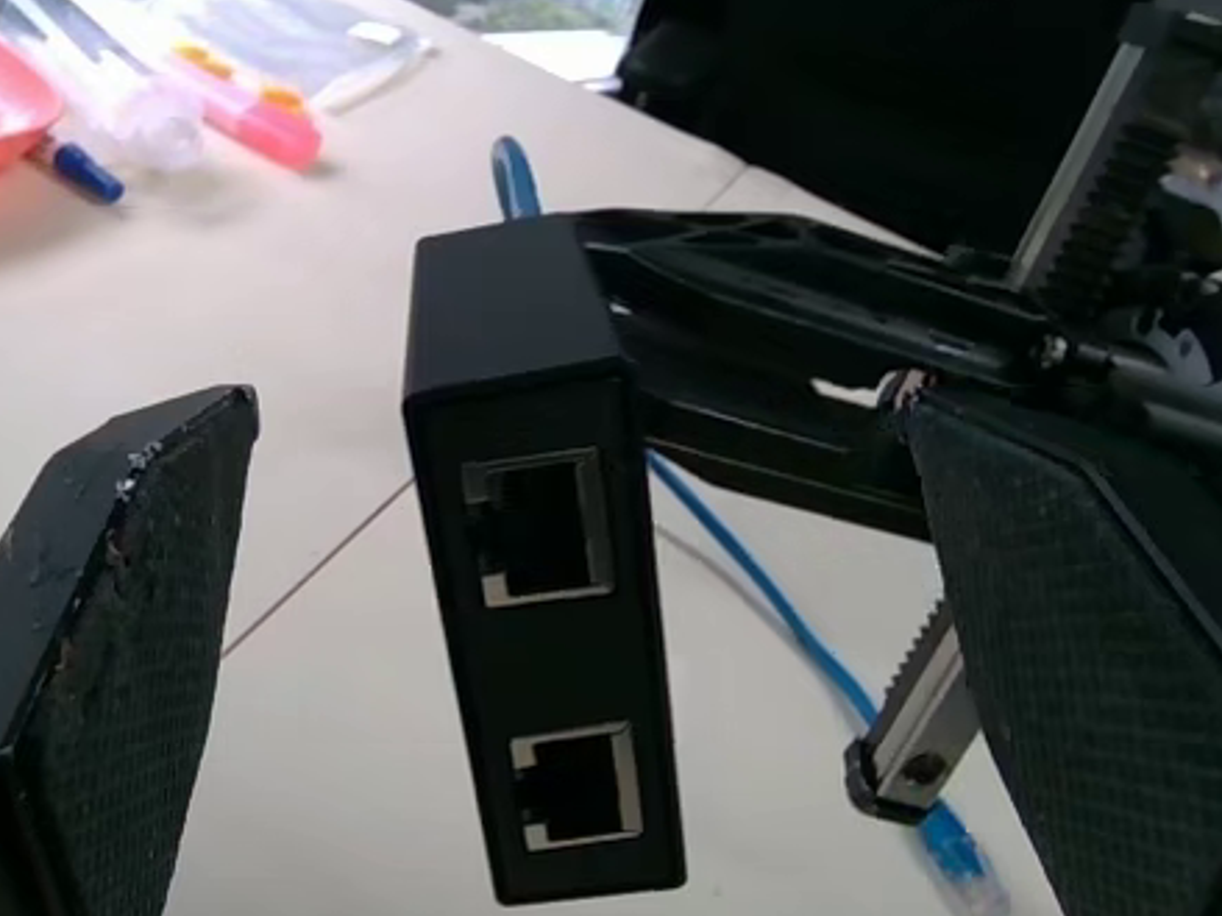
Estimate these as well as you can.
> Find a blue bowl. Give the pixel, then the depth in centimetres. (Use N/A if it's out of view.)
N/A
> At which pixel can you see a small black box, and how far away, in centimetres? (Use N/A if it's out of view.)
x=533, y=597, 9.8 centimetres
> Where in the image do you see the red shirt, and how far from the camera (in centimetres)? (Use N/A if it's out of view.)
N/A
